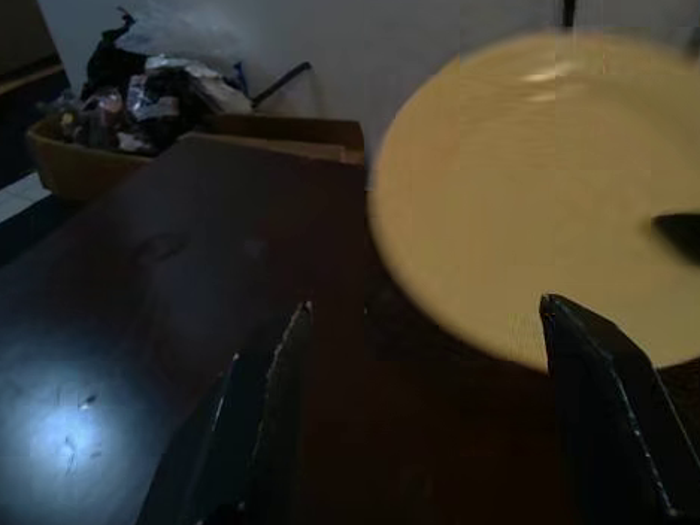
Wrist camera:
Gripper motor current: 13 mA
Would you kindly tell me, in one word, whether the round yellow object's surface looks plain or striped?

Plain

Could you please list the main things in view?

Yellow plate, dark table, gripper fingers, filled box, pale wall

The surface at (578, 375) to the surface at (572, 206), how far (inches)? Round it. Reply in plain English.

Straight line: 9 inches.

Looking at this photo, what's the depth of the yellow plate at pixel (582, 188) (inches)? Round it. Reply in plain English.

It's roughly 12 inches from the lens.

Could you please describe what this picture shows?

A round yellow plate is tilted up over a dark, shiny tabletop between two dark gripper fingers, with a box full of assorted items in the background.

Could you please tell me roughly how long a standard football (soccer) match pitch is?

About 100 to 110 metres

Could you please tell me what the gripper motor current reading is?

The gripper motor current is 13 mA.

